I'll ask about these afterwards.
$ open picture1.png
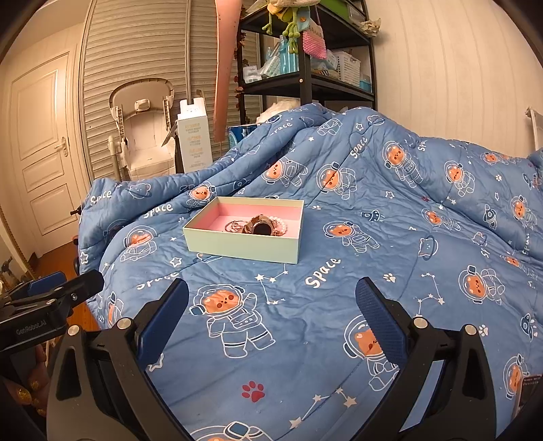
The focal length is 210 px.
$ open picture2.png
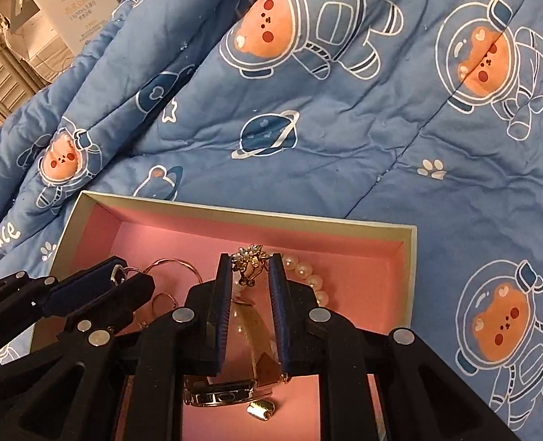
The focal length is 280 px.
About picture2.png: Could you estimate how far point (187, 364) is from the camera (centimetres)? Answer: Around 6.8 cm.
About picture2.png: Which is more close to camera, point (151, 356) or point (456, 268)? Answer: Point (151, 356).
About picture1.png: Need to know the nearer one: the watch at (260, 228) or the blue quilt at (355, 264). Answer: The blue quilt.
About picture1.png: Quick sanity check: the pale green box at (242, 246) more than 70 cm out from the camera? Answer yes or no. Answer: No.
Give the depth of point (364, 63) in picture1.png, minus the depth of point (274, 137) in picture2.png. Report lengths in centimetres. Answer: 86.7 cm.
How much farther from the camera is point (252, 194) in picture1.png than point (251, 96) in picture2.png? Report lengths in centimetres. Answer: 36.3 cm.
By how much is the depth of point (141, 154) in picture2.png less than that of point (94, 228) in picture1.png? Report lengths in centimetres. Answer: 11.6 cm.
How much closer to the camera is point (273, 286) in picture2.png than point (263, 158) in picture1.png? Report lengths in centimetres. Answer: 44.3 cm.
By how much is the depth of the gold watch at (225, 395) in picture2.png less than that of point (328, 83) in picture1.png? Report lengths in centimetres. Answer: 69.6 cm.
